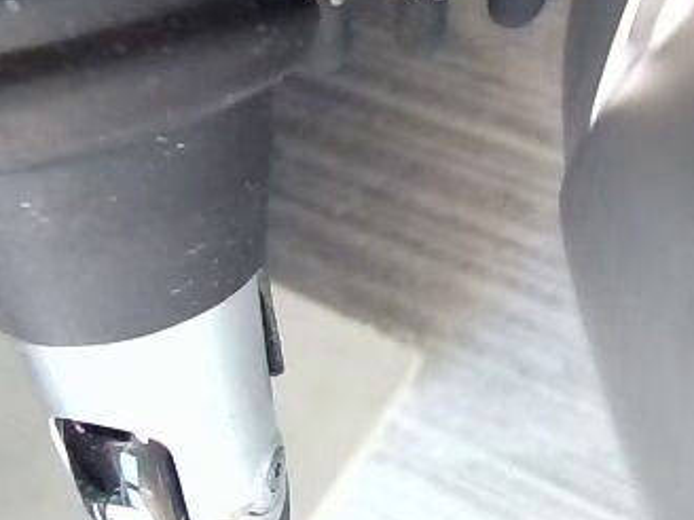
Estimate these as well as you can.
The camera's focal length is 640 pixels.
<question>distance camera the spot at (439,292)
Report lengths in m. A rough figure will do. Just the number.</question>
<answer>0.66</answer>
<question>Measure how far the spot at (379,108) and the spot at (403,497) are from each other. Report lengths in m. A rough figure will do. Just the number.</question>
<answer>0.45</answer>
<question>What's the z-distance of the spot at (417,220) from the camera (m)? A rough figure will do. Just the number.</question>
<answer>0.64</answer>
